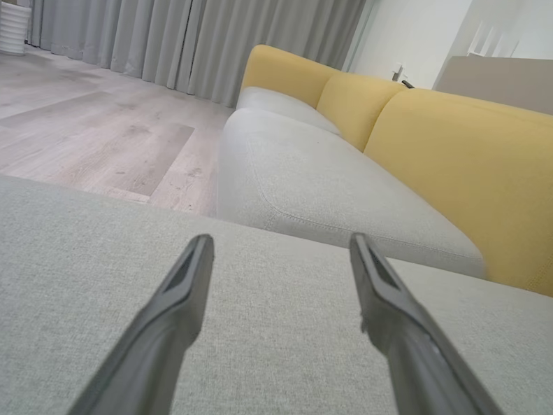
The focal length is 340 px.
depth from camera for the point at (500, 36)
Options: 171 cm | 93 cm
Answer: 171 cm
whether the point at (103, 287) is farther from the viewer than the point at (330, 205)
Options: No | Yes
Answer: No
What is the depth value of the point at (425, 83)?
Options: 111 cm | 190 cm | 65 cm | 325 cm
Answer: 190 cm
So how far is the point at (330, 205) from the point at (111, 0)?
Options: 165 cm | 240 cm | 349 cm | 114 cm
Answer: 349 cm
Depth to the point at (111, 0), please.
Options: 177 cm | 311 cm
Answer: 311 cm
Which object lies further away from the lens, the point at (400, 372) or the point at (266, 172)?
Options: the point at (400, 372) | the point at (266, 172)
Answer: the point at (266, 172)
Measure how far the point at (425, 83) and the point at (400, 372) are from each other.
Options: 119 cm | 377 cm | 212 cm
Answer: 212 cm
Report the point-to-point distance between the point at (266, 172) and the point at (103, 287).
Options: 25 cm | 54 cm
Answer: 54 cm
